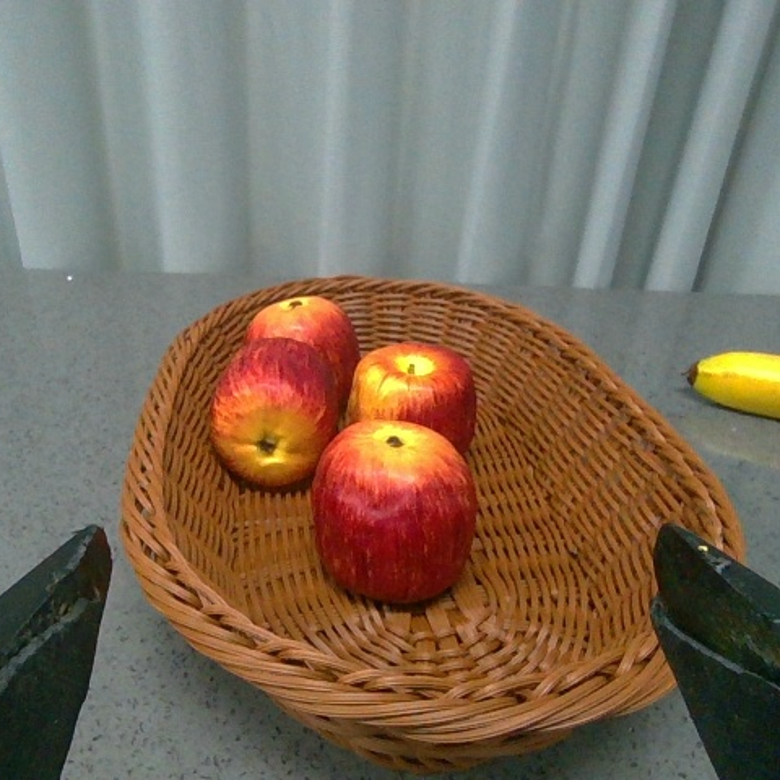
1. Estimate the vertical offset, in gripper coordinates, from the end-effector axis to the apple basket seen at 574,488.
13 centimetres down
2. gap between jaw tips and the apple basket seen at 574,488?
25 centimetres
